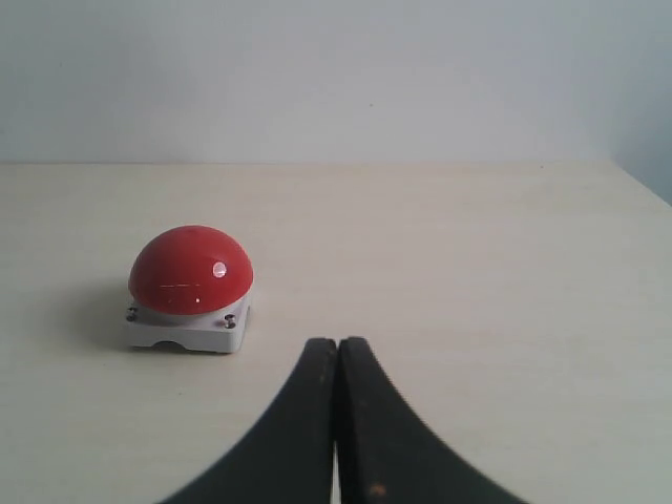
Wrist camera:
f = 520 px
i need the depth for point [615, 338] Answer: 414 millimetres.
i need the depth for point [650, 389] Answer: 371 millimetres.
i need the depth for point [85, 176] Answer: 663 millimetres.
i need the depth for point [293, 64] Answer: 624 millimetres.
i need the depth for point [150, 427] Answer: 341 millimetres.
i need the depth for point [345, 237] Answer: 541 millimetres.
